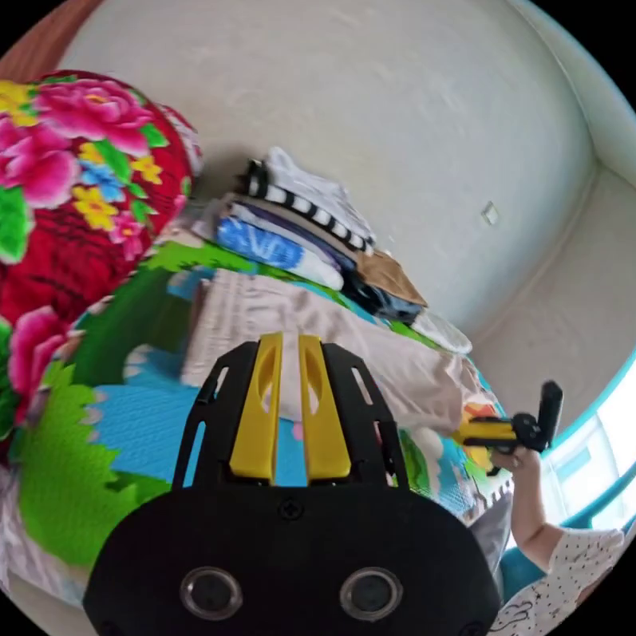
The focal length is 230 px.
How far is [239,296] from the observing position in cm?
36.8

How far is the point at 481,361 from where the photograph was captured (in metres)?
1.759

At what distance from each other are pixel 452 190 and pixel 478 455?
114.1cm

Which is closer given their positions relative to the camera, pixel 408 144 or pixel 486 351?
pixel 408 144

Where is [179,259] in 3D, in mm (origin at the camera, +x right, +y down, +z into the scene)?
(-288, -128, 411)

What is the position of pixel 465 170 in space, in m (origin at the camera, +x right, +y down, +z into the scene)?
(0.761, -0.747, 0.867)

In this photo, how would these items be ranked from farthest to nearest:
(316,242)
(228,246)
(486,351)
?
(486,351) → (316,242) → (228,246)

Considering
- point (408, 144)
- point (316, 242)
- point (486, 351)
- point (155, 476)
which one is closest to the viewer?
point (155, 476)

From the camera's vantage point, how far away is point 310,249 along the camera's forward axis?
0.656 m

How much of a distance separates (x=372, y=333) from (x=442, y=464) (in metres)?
0.379

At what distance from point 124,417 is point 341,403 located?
0.225m

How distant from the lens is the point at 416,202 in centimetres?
95.6

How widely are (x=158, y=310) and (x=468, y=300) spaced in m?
1.781

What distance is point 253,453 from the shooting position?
0.198 feet

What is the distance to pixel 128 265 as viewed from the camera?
26.4 centimetres

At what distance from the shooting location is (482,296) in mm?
1462

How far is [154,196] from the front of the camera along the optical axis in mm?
340

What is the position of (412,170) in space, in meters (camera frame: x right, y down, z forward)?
(0.436, -0.664, 0.853)

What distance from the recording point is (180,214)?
1.913ft

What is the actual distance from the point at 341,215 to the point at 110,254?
0.602 meters

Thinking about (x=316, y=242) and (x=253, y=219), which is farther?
(x=316, y=242)

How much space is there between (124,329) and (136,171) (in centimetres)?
32.0

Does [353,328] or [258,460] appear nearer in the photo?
[258,460]
